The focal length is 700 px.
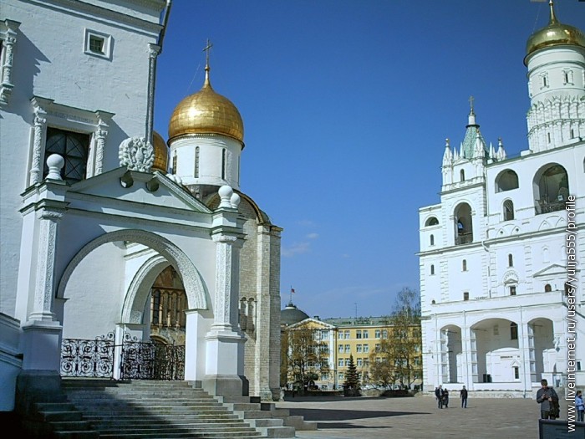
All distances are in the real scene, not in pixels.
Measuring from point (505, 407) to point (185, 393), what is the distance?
2206 cm

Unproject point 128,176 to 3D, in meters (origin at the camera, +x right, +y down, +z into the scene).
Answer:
(-3.43, -0.89, 14.64)

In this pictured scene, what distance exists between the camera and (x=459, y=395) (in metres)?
49.0

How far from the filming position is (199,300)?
14984mm

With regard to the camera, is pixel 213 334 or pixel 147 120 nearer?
pixel 213 334

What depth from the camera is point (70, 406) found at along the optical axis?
12211 millimetres

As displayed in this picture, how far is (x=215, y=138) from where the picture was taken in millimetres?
34344

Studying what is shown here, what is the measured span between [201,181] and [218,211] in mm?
19235

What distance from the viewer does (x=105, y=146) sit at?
59.7ft

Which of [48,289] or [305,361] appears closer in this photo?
[48,289]

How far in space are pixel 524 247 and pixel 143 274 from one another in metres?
39.7

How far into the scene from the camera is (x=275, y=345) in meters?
36.6

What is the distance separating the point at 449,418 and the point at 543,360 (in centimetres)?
2738

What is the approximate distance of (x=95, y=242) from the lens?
45.5 feet

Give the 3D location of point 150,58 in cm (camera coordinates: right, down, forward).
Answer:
(-398, -448, 1958)

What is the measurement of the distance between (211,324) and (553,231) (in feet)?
132

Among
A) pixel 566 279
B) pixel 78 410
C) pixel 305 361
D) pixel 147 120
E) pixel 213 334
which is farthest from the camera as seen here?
pixel 305 361

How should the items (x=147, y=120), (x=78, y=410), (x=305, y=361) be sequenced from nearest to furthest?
(x=78, y=410), (x=147, y=120), (x=305, y=361)

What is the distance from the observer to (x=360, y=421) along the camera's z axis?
827 inches

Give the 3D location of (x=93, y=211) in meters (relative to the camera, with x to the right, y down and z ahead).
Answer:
(-3.94, -0.17, 13.87)

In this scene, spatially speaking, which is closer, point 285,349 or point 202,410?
point 202,410

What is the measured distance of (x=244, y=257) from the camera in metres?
36.2

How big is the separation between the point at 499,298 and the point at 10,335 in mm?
40453
